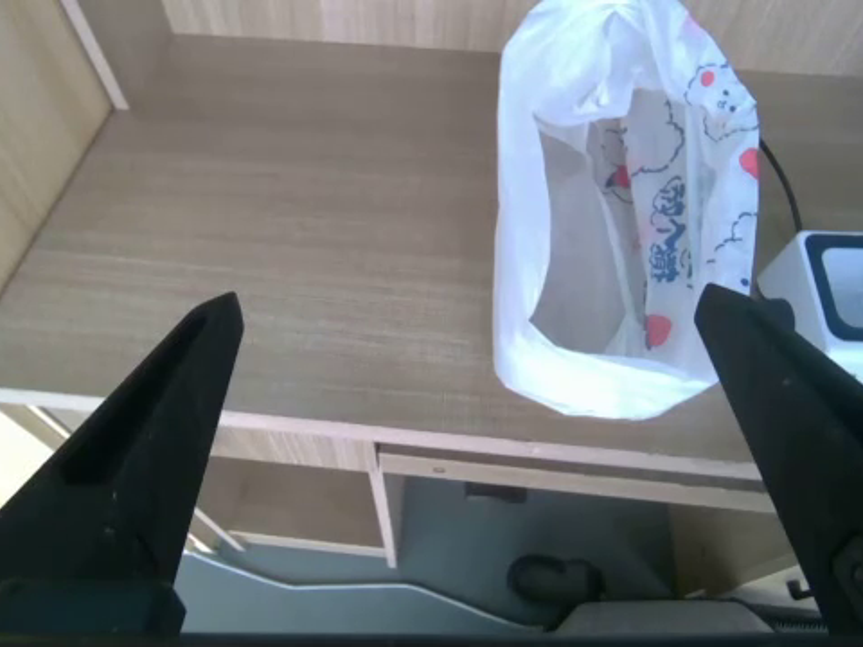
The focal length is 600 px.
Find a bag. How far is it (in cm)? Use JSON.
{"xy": [626, 198], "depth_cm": 52.3}
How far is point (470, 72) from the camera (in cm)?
64.7
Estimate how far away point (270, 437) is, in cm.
50.0
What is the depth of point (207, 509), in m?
0.884
